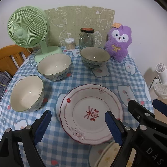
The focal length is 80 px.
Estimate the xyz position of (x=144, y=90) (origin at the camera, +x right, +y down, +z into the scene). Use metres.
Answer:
(0.288, 0.024, 0.285)

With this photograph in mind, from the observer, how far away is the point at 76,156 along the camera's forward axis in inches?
5.62

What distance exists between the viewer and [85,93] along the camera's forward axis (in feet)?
0.804

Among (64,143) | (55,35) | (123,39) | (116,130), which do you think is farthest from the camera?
(55,35)

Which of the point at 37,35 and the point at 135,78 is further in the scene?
the point at 135,78

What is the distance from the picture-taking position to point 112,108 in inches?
8.63

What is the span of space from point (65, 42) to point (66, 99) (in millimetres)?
330

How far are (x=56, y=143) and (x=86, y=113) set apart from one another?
0.124 meters

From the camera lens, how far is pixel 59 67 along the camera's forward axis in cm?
30.3

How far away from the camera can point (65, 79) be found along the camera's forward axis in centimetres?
30.3

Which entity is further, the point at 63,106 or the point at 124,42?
the point at 124,42

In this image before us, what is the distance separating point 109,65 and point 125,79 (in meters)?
0.101

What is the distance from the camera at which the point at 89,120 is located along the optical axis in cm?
20.6

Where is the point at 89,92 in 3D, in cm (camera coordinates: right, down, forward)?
(2.0, 2.8, 24.7)

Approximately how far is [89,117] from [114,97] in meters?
0.096

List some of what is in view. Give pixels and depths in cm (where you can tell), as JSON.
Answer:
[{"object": "purple plush", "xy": [118, 42], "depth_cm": 33.4}, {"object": "wooden chair", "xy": [6, 59]}, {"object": "cotton-swab tub", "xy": [70, 44], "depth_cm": 39.7}, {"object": "glass jar", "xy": [87, 38]}, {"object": "green fan", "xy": [28, 29]}]

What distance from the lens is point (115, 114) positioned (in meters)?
0.202

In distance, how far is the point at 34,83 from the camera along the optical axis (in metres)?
0.217
